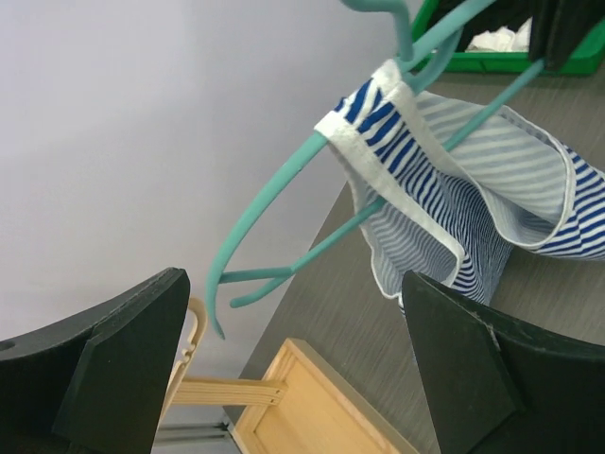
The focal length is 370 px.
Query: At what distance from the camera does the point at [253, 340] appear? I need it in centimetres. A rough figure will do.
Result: 86 centimetres.
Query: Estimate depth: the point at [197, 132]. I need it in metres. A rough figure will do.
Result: 0.61 metres.
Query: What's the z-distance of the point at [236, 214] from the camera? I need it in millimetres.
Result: 714 millimetres.
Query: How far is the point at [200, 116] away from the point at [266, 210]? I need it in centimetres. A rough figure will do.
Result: 23 centimetres.
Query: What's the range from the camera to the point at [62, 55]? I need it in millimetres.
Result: 475 millimetres.
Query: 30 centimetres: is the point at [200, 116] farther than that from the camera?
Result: Yes.
